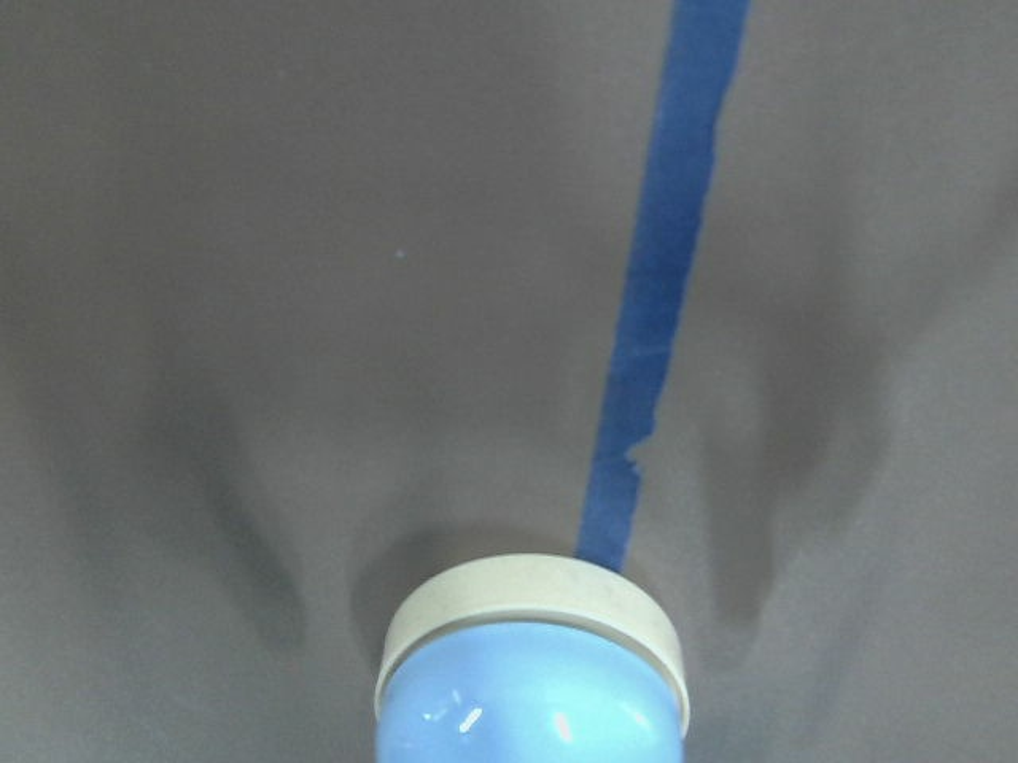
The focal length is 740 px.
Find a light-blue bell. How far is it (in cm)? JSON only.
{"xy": [525, 658], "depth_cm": 12.6}
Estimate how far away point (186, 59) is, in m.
0.104
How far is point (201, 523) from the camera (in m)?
0.147
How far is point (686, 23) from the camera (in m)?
0.099
